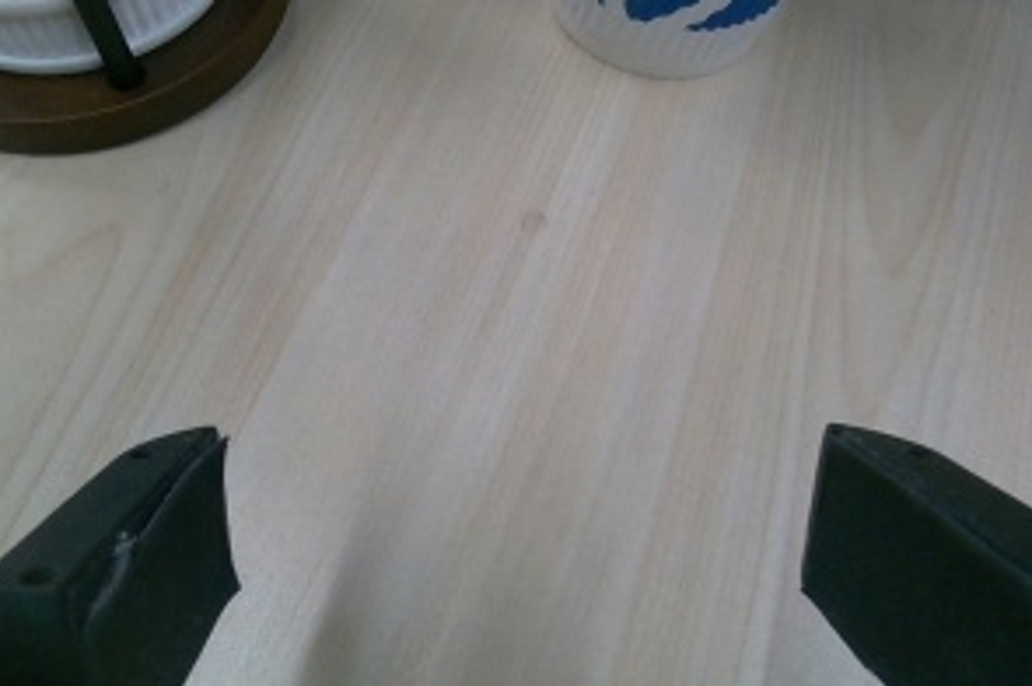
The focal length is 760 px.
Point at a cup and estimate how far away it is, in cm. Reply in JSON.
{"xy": [669, 40], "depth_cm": 18.7}
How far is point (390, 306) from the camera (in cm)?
16.3
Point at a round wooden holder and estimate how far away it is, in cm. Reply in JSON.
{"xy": [40, 113], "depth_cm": 16.7}
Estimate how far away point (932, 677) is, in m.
0.08
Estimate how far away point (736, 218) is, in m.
0.18
